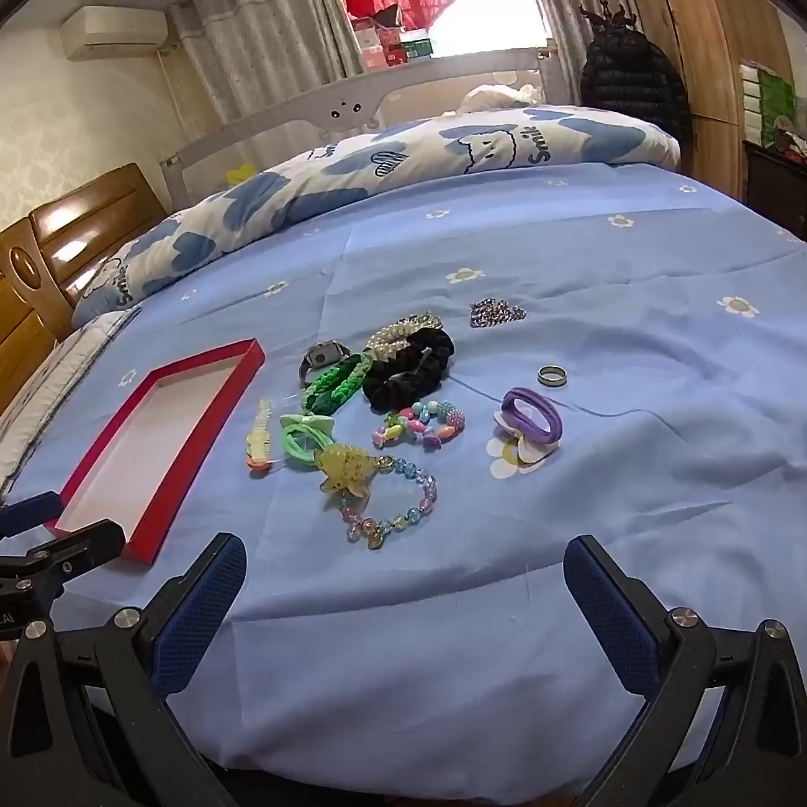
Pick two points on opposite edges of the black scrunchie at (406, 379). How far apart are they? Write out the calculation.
Actual size ≈ 8.9 cm
Edge pixels: (370, 403), (451, 340)
Size in pixels = √((451 − 370)² + (403 − 340)²) = 103 px
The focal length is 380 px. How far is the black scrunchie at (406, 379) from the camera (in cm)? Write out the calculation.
Distance = focal length × actual size / size in pixels = 380 × 8.9 / 103 = 32.8 cm
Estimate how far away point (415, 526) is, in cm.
21.7
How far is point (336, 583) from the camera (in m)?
0.200
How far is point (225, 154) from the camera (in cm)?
132.4
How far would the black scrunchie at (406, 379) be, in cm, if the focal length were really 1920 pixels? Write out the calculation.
Distance = focal length × actual size / size in pixels = 1920 × 8.9 / 103 = 165.9 cm
